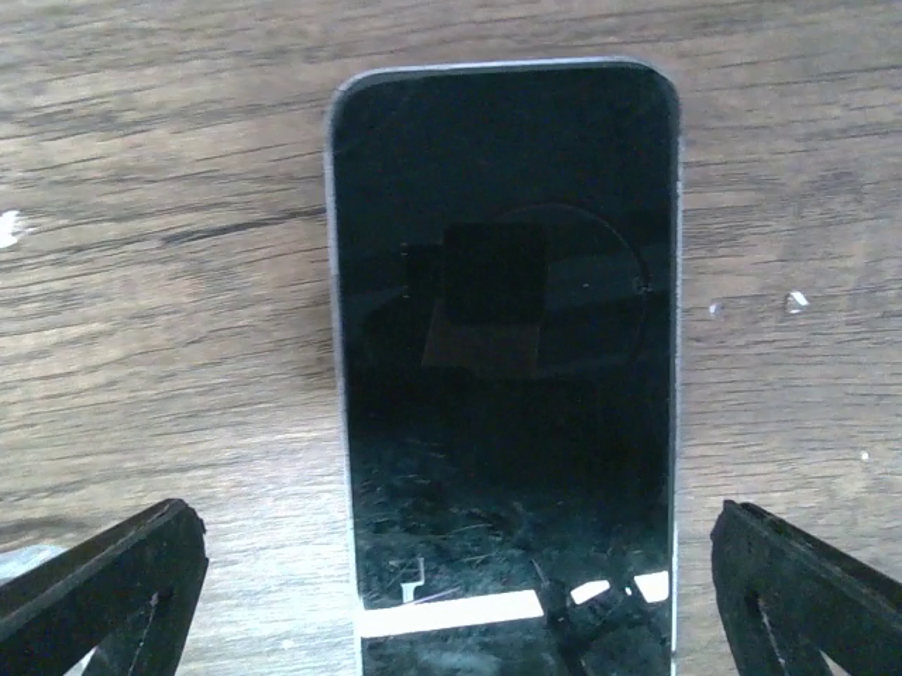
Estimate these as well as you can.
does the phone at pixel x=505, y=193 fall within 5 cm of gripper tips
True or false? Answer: False.
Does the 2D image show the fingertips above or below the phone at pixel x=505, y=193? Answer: Below.
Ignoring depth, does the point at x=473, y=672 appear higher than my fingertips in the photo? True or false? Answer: False.
